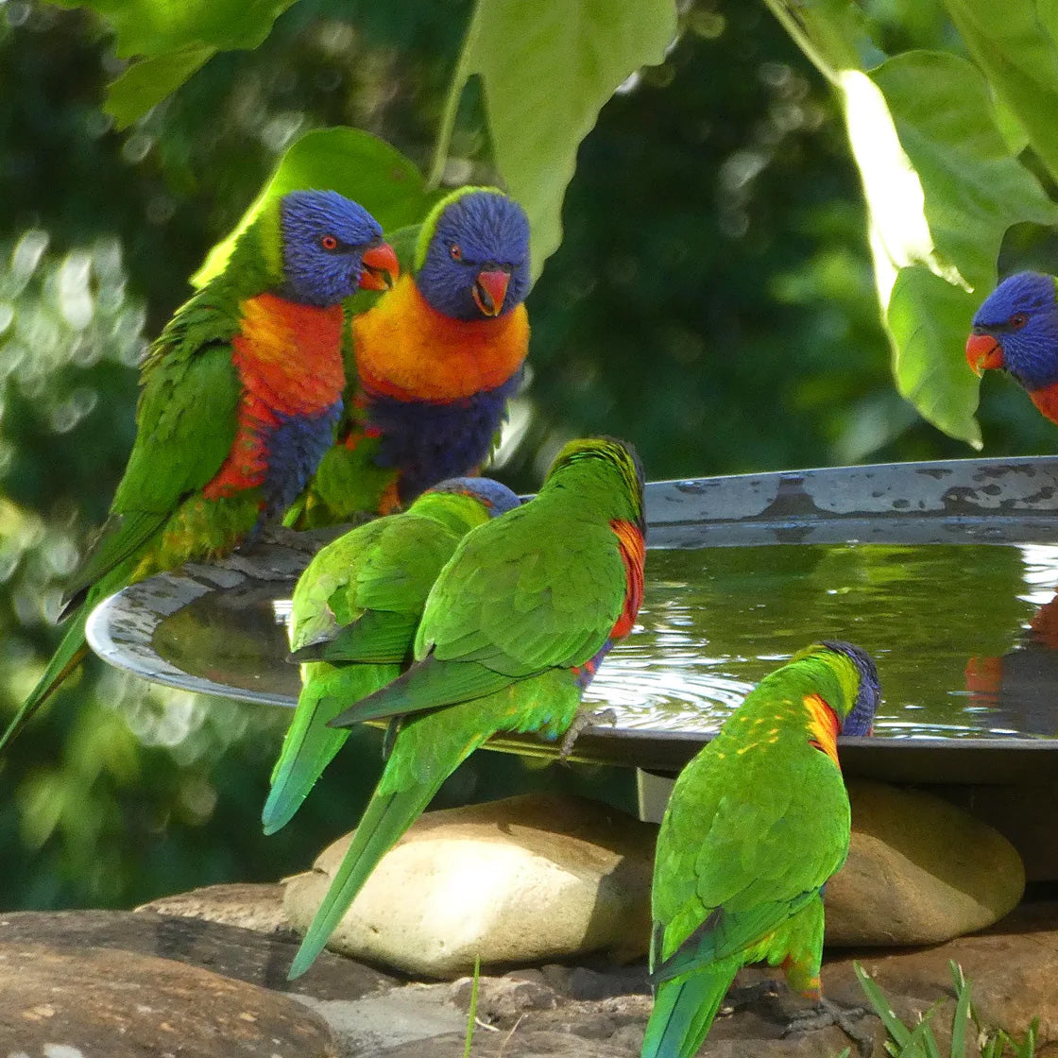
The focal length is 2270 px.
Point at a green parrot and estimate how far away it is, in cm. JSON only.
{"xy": [502, 645], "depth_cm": 95.3}
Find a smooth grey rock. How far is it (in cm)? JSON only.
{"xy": [496, 887], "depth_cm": 108.0}
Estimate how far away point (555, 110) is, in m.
0.651
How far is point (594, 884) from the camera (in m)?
1.088
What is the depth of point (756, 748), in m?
0.938
